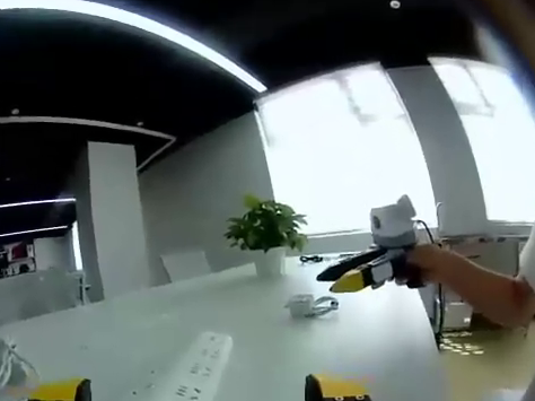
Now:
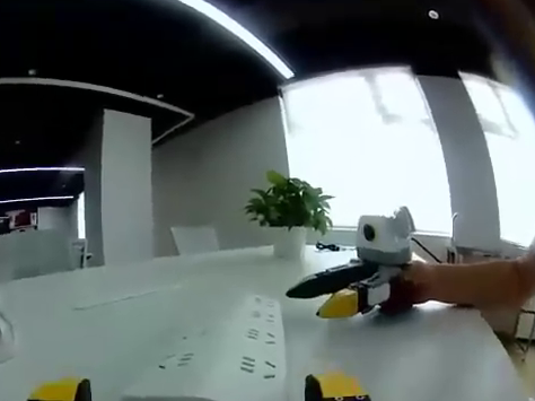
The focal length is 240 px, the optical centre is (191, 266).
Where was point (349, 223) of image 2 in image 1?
[333, 228]
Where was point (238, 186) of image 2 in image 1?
[224, 205]
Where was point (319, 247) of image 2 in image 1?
[303, 260]
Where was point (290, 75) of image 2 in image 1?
[263, 88]
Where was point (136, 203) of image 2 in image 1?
[127, 231]
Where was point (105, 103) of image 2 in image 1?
[88, 135]
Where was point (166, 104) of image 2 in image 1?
[147, 130]
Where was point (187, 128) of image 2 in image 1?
[170, 151]
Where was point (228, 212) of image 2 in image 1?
[217, 231]
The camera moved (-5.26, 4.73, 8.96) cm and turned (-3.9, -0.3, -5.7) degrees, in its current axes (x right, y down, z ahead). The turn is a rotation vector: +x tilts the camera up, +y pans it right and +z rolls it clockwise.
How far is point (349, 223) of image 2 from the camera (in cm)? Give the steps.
Match in image 1: (333, 228)
Lens distortion: too large to triangulate
Estimated depth: about 182.9 cm
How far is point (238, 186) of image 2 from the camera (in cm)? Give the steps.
Match in image 1: (224, 205)
Lens distortion: small
Without the rotation = (224, 205) rotated by (3.9, 0.3, 5.7) degrees = (233, 191)
Shift in x = 233 - 238 = -5 px, too small to triangulate
Estimated depth: about 254.8 cm
